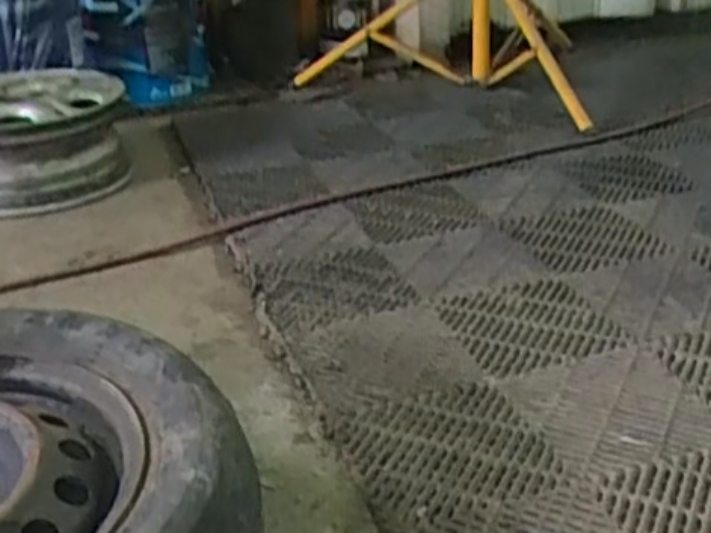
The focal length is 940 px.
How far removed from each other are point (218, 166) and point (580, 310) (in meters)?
0.773

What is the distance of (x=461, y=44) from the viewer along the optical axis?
7.601ft

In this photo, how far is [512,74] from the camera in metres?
2.097

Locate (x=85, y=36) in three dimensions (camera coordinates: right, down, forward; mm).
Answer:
(-587, -499, 2028)

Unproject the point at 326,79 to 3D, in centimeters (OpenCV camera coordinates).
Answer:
(-7.0, -45.5, 227.5)

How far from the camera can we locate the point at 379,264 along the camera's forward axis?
1375 millimetres

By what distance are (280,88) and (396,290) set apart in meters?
1.068

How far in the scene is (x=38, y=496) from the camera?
2.372 ft

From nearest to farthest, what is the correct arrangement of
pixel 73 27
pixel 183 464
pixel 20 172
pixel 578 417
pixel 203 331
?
pixel 183 464 < pixel 578 417 < pixel 203 331 < pixel 20 172 < pixel 73 27

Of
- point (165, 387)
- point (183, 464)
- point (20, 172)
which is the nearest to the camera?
point (183, 464)

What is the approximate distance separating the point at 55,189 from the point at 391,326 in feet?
2.377

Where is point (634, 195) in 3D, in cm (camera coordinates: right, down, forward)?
(47.7, -12.1, 160.4)

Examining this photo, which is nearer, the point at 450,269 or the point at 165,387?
the point at 165,387

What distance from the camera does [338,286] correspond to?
1.307 meters

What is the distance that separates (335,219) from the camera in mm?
1512

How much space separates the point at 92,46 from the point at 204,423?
1.506 meters

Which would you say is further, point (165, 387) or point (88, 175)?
point (88, 175)

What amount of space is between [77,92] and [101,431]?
1.021 metres

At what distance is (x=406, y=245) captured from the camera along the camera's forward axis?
1451 millimetres

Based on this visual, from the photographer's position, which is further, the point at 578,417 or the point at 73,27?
the point at 73,27

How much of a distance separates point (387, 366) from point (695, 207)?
2.202ft

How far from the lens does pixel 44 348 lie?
0.912 metres

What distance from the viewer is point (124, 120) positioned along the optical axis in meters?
1.795
